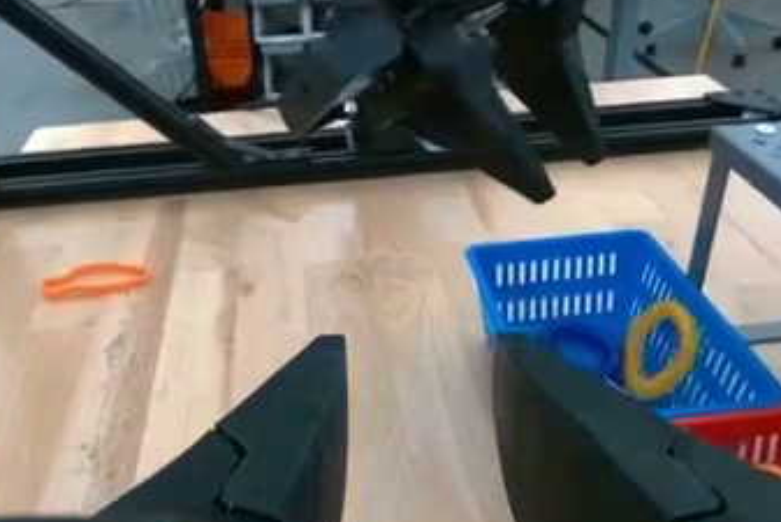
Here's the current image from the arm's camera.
**Looking at the image, how far left or right of the fingertips is the blue tray near (580, 279)?
[A] right: 13 centimetres
[B] left: 13 centimetres**
A

